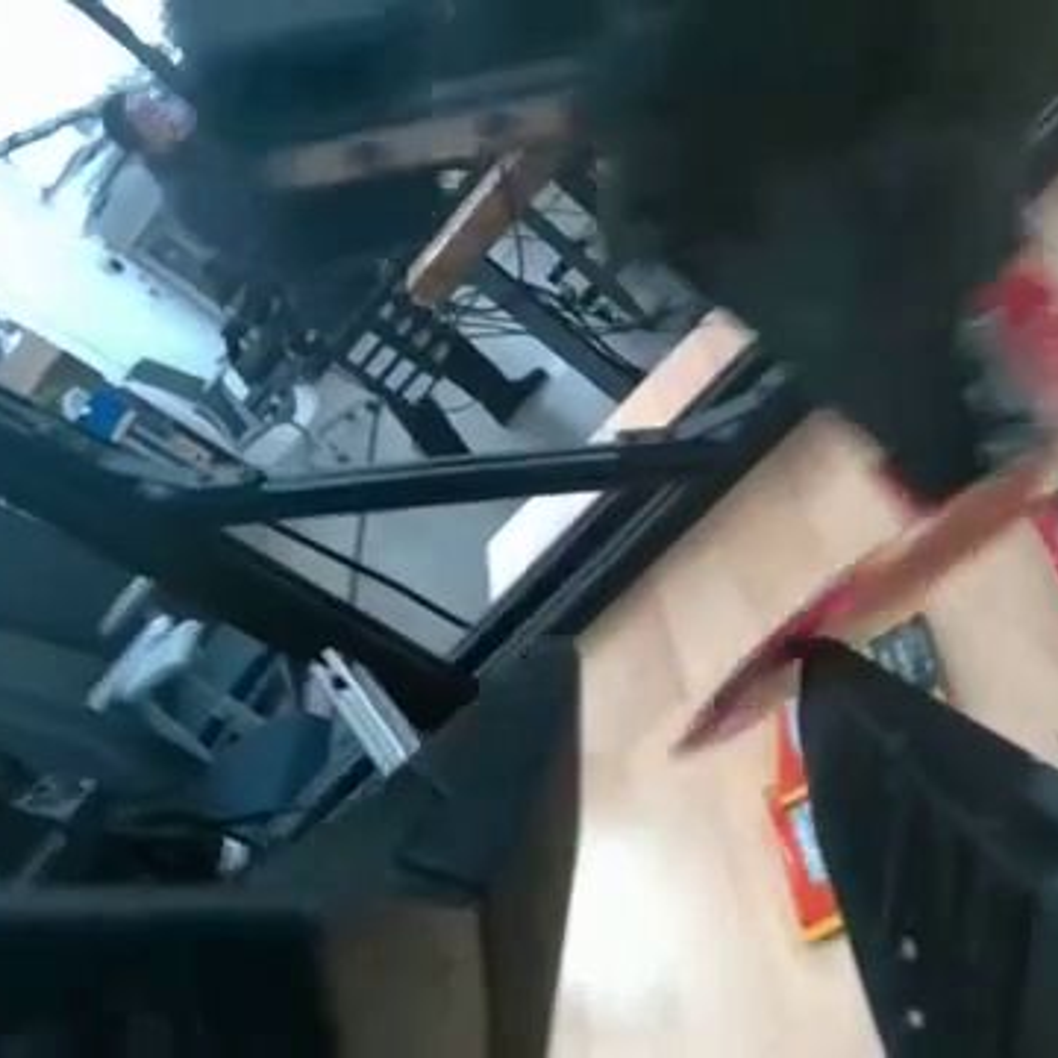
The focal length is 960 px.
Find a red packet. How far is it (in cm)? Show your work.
Position in the image: (806, 894)
Edge pixels: (788, 807), (824, 938)
Size in the image = √((824 − 788)² + (938 − 807)²) = 136 px
True size ≈ 4.8 cm
Depth = focal length × true size / size in the image = 960 × 4.8 / 136 = 33.9 cm
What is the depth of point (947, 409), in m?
0.134
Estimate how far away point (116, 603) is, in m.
2.807
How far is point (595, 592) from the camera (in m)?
0.560
